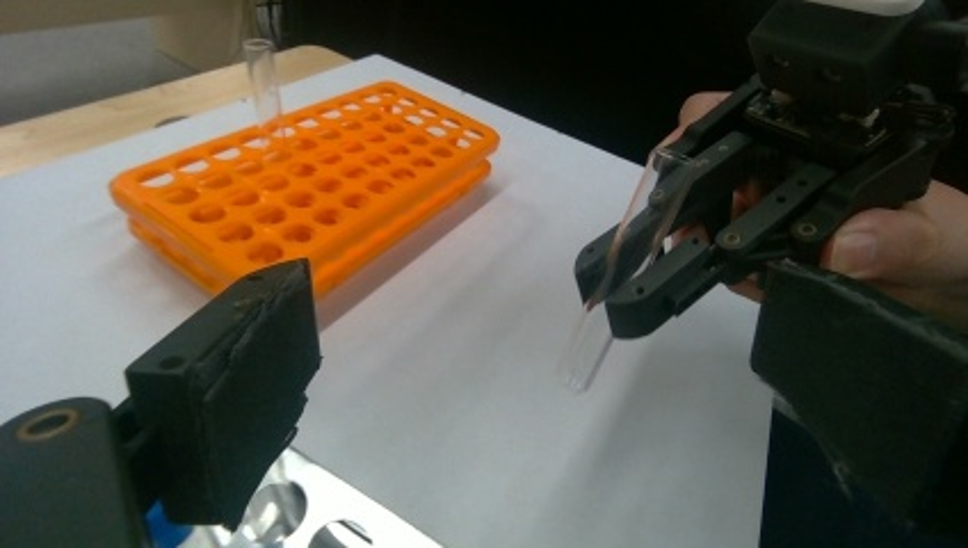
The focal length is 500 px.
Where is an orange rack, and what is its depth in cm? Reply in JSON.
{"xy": [318, 190], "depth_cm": 30.9}
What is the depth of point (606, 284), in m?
0.17
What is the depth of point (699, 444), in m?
0.28
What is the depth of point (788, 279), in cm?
8.3
